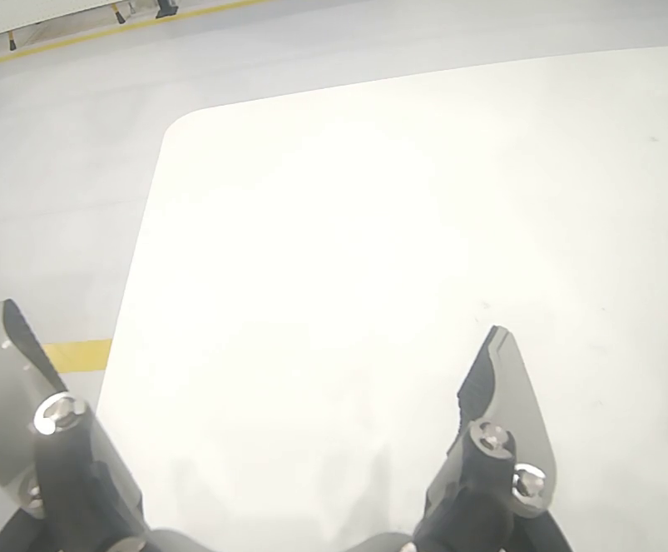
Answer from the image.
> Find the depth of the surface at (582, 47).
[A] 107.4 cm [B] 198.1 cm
B
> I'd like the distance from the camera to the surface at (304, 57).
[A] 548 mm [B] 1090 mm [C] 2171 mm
C
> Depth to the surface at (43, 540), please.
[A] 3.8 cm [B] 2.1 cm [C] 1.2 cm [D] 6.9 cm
D
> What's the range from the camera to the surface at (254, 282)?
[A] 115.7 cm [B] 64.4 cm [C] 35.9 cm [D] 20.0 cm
C
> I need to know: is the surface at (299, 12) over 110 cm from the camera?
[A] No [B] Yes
B
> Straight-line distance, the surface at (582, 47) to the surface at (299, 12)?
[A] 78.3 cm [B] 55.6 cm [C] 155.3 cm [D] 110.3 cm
C
